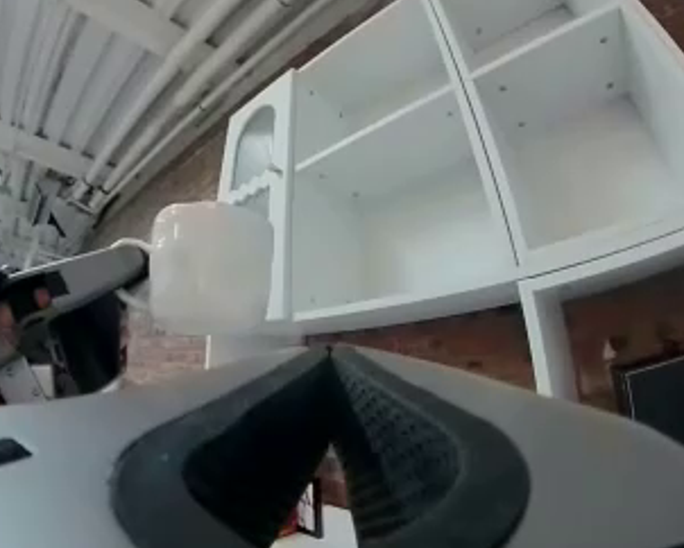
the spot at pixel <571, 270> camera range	36 cm
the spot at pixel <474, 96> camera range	46 cm
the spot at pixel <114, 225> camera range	300 cm
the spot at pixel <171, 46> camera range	146 cm
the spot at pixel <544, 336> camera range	39 cm
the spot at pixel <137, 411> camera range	8 cm
